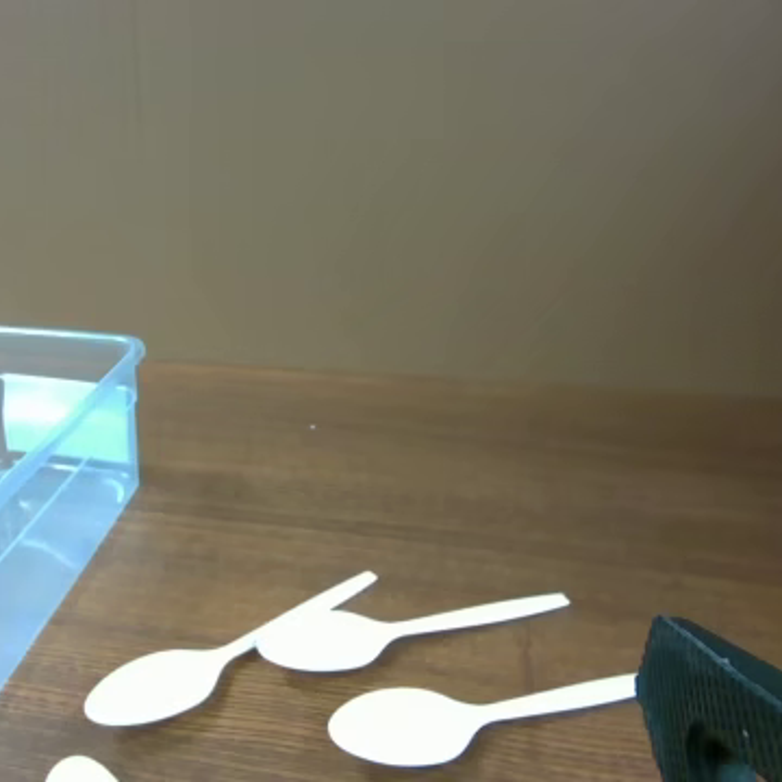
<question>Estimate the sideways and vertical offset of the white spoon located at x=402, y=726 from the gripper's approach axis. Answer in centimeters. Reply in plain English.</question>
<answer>Move the gripper 4.3 cm to the right and 17.9 cm down.</answer>
